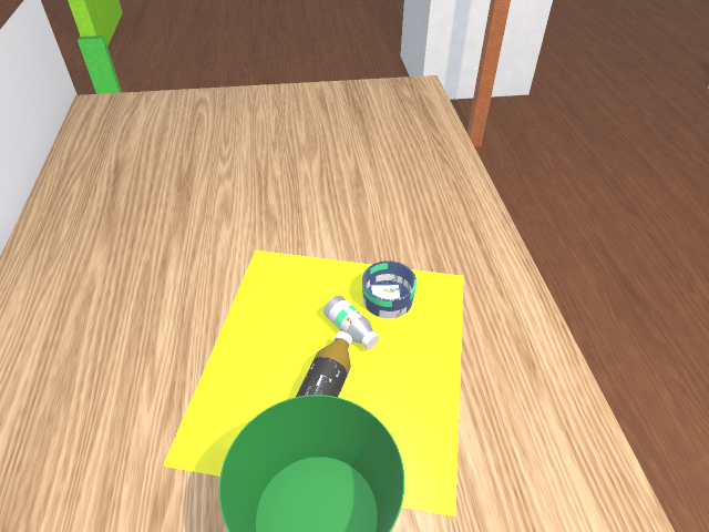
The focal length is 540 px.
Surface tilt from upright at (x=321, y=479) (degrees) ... 90
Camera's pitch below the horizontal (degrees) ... 45
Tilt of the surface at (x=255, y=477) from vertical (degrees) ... 13
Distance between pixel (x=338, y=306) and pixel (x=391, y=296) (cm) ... 12
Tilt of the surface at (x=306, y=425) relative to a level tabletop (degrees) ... 78
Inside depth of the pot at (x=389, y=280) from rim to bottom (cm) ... 5
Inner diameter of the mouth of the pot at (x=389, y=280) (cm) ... 9
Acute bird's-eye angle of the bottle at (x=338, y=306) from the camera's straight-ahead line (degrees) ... 41
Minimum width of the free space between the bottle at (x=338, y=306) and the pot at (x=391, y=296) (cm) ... 3
